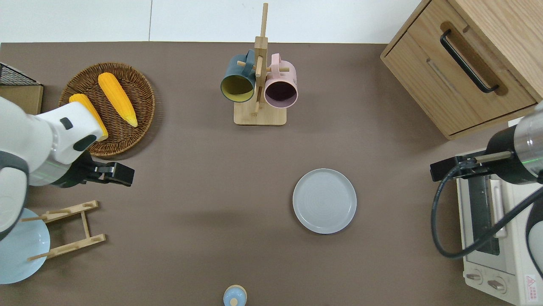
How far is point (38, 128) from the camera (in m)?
0.366
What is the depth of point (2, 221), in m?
0.307
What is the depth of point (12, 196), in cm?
31.5
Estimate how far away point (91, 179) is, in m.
0.501
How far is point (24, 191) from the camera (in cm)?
32.8
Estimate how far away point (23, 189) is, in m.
0.326
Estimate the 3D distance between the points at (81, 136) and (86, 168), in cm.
8.2
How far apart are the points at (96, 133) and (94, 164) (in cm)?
8.9
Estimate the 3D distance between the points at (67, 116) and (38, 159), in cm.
7.5
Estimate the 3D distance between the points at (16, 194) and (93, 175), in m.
0.174
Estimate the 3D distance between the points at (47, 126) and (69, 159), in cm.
5.2
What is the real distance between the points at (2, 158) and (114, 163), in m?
0.189
